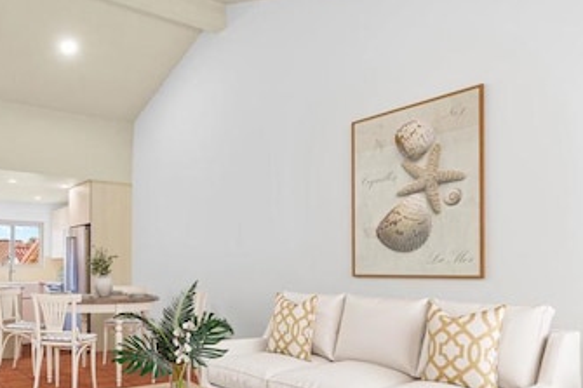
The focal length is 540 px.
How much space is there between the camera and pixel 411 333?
3.38 meters

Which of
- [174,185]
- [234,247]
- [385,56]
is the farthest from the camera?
[174,185]

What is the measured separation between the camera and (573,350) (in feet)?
9.55

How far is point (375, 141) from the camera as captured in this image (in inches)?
165

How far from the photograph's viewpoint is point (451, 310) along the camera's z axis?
3.27m

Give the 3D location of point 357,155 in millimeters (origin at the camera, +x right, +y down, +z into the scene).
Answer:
(485, -278, 4314)

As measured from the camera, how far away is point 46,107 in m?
6.50

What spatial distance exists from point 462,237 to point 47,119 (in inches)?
204

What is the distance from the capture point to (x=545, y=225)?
10.8ft

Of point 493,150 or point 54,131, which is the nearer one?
point 493,150

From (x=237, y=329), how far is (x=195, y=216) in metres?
1.37

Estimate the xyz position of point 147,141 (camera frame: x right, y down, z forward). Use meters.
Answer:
(-1.87, -0.66, 6.91)

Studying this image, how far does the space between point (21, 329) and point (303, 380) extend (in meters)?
3.42

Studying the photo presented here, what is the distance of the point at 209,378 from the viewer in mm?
3779

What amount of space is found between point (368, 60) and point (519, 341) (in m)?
2.36

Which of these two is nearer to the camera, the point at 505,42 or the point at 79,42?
the point at 505,42

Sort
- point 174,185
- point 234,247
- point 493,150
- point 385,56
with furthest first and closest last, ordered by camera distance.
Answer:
point 174,185
point 234,247
point 385,56
point 493,150

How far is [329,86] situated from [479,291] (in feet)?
6.70

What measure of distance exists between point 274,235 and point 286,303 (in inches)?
38.7

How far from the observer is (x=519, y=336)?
2.95 meters

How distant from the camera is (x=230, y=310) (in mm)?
5341

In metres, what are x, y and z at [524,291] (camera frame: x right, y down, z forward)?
(1.35, 0.58, 3.34)

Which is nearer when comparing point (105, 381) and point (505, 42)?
point (505, 42)
